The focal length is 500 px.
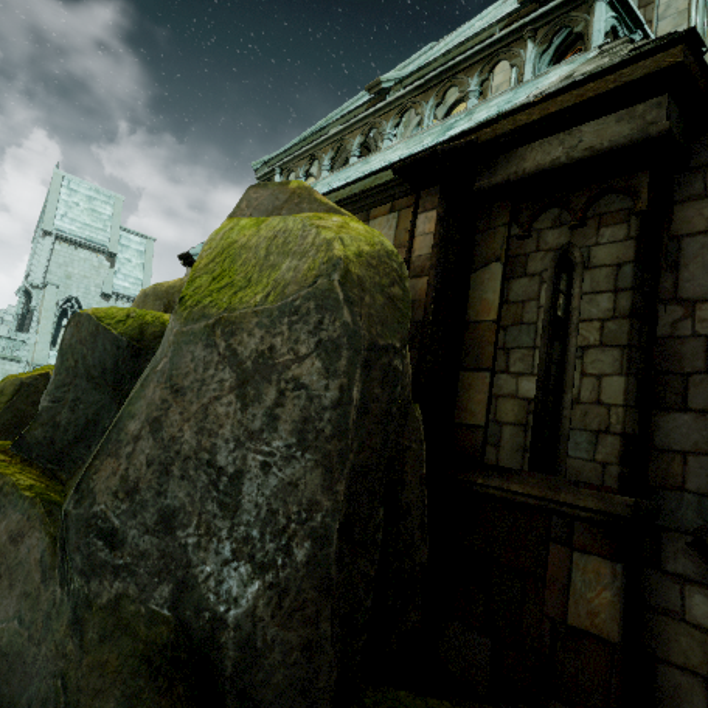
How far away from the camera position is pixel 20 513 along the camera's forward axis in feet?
10.3

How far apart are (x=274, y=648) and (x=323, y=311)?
1.88 metres

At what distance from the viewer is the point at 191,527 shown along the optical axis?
2.80m

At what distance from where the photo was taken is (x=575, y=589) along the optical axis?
4.76 m

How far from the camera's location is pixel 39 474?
3785mm

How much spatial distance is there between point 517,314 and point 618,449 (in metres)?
1.79

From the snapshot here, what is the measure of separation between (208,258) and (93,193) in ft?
138

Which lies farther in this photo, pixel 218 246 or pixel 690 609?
pixel 690 609

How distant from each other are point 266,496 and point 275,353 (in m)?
0.82

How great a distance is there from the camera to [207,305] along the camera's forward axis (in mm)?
3204

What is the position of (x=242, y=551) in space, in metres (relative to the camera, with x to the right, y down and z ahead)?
(-0.63, 1.10, 2.74)

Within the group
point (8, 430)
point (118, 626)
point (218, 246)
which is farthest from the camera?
point (8, 430)

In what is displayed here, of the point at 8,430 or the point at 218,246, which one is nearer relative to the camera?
the point at 218,246

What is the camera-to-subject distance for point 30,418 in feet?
21.0

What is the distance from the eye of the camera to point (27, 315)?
122 feet

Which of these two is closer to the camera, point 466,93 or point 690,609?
point 690,609

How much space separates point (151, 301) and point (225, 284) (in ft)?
9.28

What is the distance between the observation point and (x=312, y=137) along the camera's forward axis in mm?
16460

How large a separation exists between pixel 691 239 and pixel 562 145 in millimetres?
1639

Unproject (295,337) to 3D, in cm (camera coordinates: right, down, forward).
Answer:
(-35, -10, 291)

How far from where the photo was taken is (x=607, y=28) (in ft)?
23.6

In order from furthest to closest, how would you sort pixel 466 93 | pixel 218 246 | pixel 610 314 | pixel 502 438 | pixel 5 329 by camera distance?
1. pixel 5 329
2. pixel 466 93
3. pixel 502 438
4. pixel 610 314
5. pixel 218 246

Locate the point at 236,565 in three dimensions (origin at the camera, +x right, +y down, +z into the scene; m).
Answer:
(-0.66, 1.17, 2.74)
